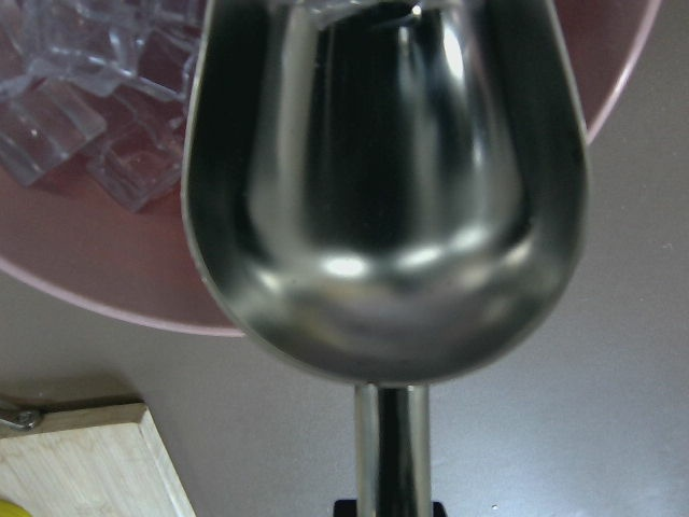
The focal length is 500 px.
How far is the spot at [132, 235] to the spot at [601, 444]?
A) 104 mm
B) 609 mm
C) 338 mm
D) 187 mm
C
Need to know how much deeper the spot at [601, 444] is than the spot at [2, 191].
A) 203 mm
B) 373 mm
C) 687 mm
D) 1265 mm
A
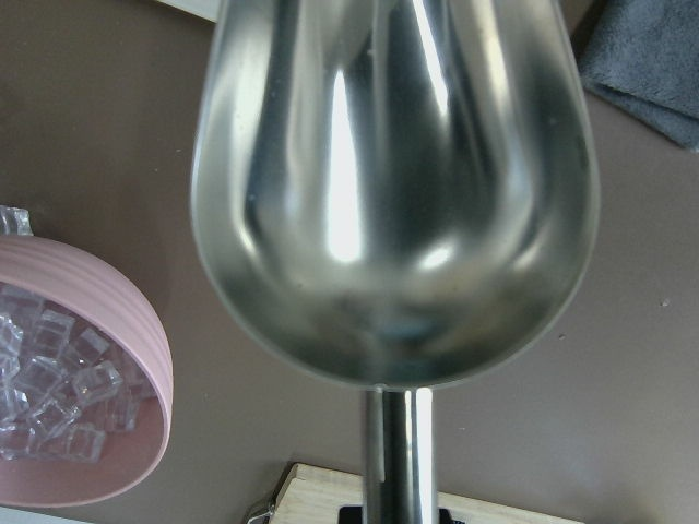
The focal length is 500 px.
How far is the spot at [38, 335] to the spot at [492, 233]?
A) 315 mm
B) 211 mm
A
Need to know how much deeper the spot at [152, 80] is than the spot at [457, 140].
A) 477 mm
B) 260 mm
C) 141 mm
C
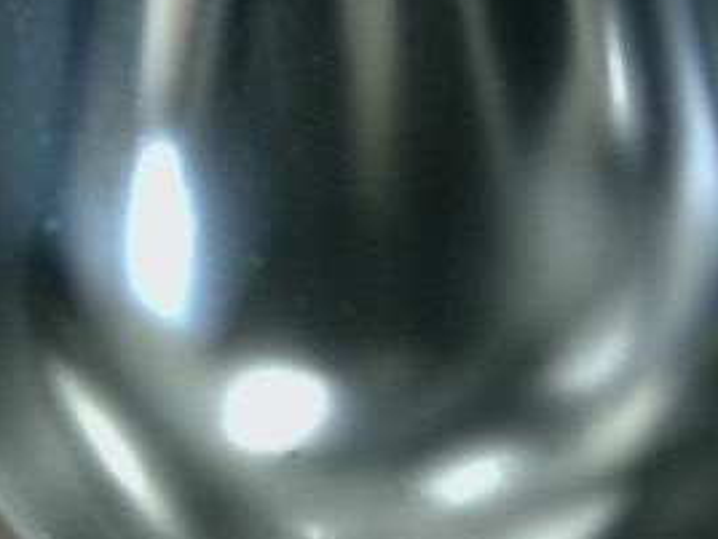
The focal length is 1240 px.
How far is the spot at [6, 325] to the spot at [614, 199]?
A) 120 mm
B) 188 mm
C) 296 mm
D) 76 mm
D
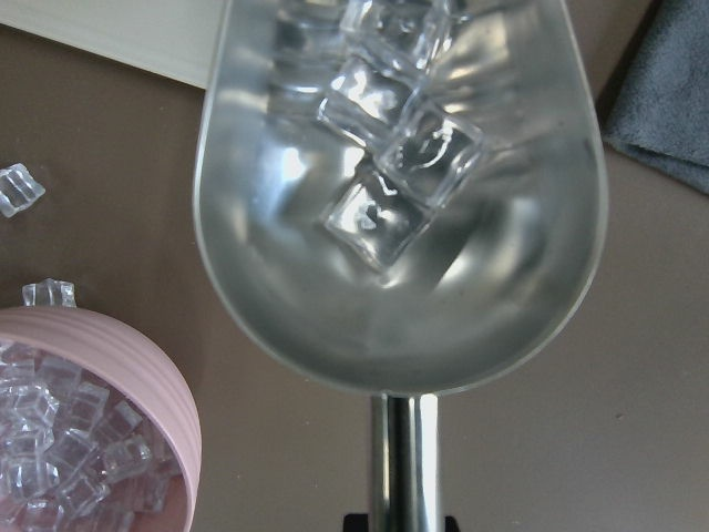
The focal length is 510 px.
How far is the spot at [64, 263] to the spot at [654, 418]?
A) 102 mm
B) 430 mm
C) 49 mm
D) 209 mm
B
